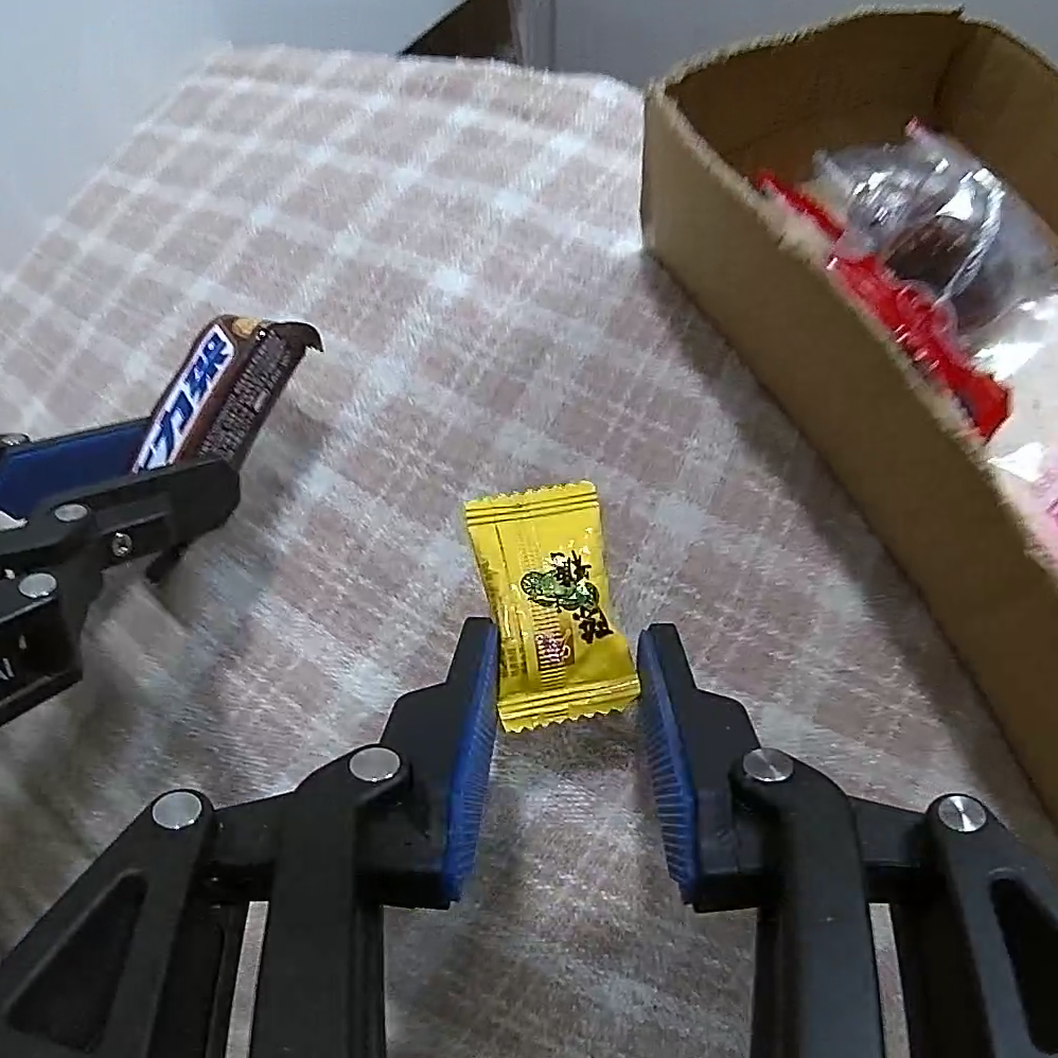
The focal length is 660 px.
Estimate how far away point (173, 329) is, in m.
0.21
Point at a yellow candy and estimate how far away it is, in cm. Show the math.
Pixel: (566, 664)
Endpoints: (530, 491), (572, 718)
Apparent size = sqrt((572 - 530)**2 + (718 - 491)**2) = 231 px
Real size ~ 4.5 cm
Depth = focal length * real size / apparent size = 660 * 4.5 / 231 = 12.9 cm
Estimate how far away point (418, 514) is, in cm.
17.4
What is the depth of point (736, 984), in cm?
11.8
